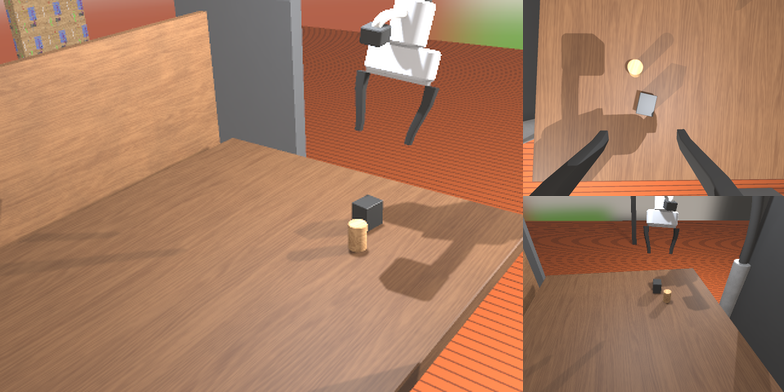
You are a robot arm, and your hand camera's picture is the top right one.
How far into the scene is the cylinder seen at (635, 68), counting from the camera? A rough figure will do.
26 cm
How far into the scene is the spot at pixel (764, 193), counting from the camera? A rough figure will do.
125 cm
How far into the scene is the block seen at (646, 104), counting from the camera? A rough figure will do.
26 cm
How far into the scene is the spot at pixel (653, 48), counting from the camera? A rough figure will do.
30 cm
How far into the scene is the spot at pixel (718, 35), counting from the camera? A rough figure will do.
32 cm
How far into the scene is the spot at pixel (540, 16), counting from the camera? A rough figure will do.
28 cm
